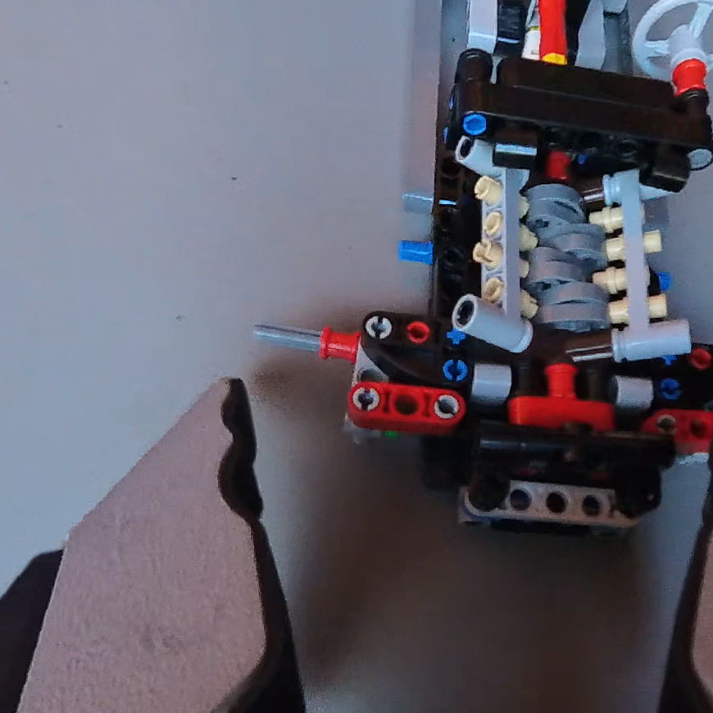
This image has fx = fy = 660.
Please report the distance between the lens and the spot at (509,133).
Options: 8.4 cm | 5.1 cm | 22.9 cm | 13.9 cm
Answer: 13.9 cm
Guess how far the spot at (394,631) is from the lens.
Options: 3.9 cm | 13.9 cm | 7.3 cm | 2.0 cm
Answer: 13.9 cm
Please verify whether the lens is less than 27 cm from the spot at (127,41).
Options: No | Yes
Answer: Yes
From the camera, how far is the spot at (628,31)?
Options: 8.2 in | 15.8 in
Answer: 8.2 in
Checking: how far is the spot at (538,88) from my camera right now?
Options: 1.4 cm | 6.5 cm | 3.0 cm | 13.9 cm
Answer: 13.9 cm
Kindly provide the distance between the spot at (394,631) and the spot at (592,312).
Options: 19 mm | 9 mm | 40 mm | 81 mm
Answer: 81 mm
